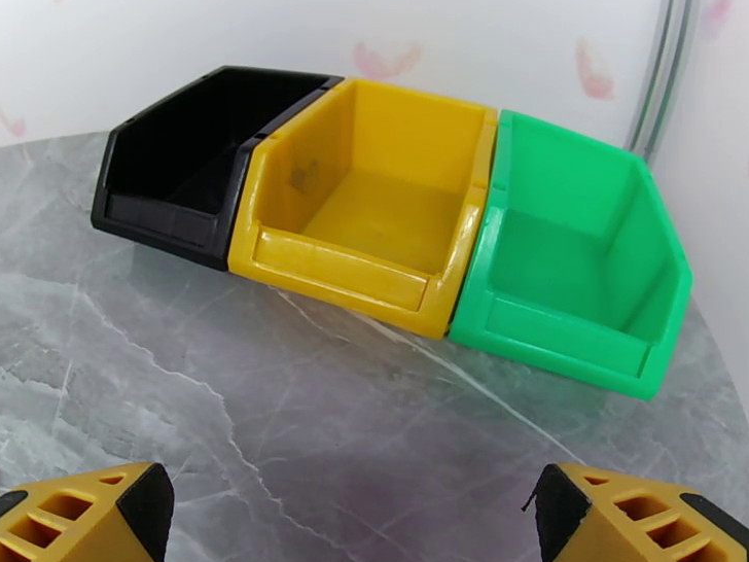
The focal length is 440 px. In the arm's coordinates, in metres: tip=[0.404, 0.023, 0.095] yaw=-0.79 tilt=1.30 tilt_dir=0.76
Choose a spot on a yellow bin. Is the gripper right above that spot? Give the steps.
Yellow bin: pixel (363, 200)
Spot straight below the gripper: (345, 559)
Gap right in the image ~ 0.014 m
Gap up in the image ~ 0.245 m
Image right, in the arm's axes = (cos(yaw), sin(yaw)) = (cos(-0.79), sin(-0.79)) = (0.704, -0.710)
Image up, in the arm's axes = (-sin(yaw), cos(yaw)) = (0.710, 0.704)
Move = gap right * image right + gap up * image up = 0.014 * (0.704, -0.710) + 0.245 * (0.710, 0.704) = (0.184, 0.163) m
Target = tip + move = (0.404, 0.023) + (0.184, 0.163) = (0.588, 0.186) m
Distance to move = sqrt(0.184**2 + 0.163**2) = 0.246 m
Lined up (within 0.02 m)? 0.246 >= 0.02, so no
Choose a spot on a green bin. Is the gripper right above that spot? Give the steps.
Green bin: pixel (577, 284)
Spot straight below the gripper: (345, 559)
Gap right in the image ~ 0.162 m
Gap up in the image ~ 0.165 m
Image right, in the arm's axes = (cos(yaw), sin(yaw)) = (cos(-0.79), sin(-0.79)) = (0.704, -0.710)
Image up, in the arm's axes = (-sin(yaw), cos(yaw)) = (0.710, 0.704)
Move = gap right * image right + gap up * image up = 0.162 * (0.704, -0.710) + 0.165 * (0.710, 0.704) = (0.231, 0.001) m
Target = tip + move = (0.404, 0.023) + (0.231, 0.001) = (0.635, 0.024) m
Distance to move = sqrt(0.231**2 + 0.001**2) = 0.231 m
Lined up (within 0.02 m)? 0.231 >= 0.02, so no
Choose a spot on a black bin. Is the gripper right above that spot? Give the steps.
Black bin: pixel (175, 163)
Spot straight below the gripper: (345, 559)
Gap right in the image ~ -0.136 m
Gap up in the image ~ 0.260 m
Image right, in the arm's axes = (cos(yaw), sin(yaw)) = (cos(-0.79), sin(-0.79)) = (0.704, -0.710)
Image up, in the arm's axes = (-sin(yaw), cos(yaw)) = (0.710, 0.704)
Move = gap right * image right + gap up * image up = -0.136 * (0.704, -0.710) + 0.260 * (0.710, 0.704) = (0.089, 0.280) m
Target = tip + move = (0.404, 0.023) + (0.089, 0.280) = (0.493, 0.303) m
Distance to move = sqrt(0.089**2 + 0.280**2) = 0.294 m
Lined up (within 0.02 m)? 0.294 >= 0.02, so no
